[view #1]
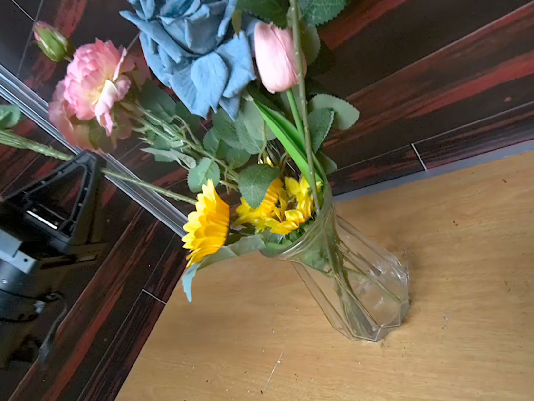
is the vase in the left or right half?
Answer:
right
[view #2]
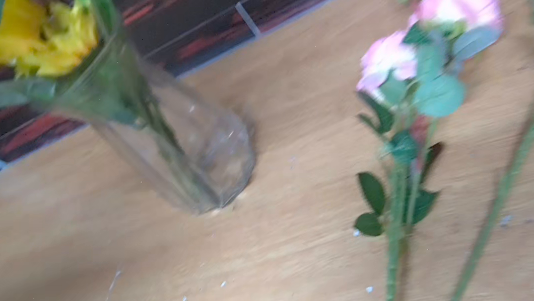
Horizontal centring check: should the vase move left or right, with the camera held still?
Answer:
right
